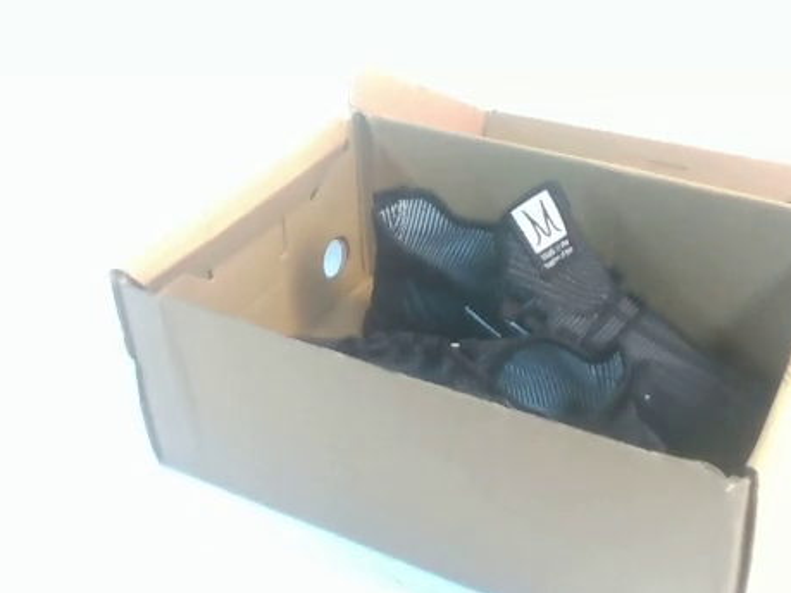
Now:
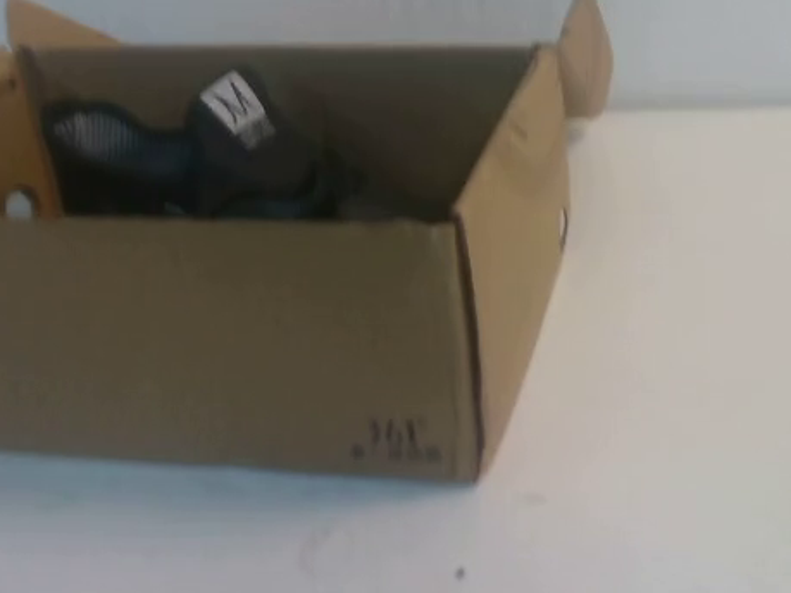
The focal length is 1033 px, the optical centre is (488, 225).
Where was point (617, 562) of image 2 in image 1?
out of view
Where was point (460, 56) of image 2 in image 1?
[766, 211]
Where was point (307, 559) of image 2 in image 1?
out of view
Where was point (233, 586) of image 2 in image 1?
out of view
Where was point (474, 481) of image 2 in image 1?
out of view
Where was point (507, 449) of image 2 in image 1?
out of view
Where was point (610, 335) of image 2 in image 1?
out of view
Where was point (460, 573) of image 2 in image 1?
out of view
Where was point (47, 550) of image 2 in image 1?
out of view
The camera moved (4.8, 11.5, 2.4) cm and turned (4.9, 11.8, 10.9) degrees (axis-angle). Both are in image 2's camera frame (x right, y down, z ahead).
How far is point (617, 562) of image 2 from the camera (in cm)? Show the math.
Match in image 1: out of view, so can't triangulate
Depth ≈ 37.4 cm
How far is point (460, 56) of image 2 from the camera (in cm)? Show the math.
Match in image 1: (766, 211)
Lens distortion: small
With the camera's turn undone = (766, 211) rotated by (-4.9, -11.8, -10.9) degrees = (549, 267)
Disparity in y = 267 − 56 = 211 px
Pixels from centre = 267 − 225 = 42 px
Depth = (focal length × move down − pixels from centre × move ahead) ÷ disparity = (1033 × 11.5 − 42 × 2.4) ÷ 211 = (11879.5 − 100.8) ÷ 211 = 11778.7 ÷ 211 = 55.8 cm
